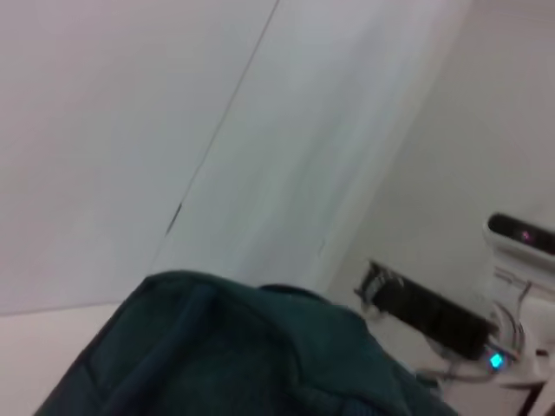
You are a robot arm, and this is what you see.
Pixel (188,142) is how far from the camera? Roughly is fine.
0.63m
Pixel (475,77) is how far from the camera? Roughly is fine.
1.57m
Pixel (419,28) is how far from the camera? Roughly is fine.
1.20m
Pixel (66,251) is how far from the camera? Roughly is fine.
0.54m
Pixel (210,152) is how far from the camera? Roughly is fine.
0.69m
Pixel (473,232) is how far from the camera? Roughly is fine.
1.56m
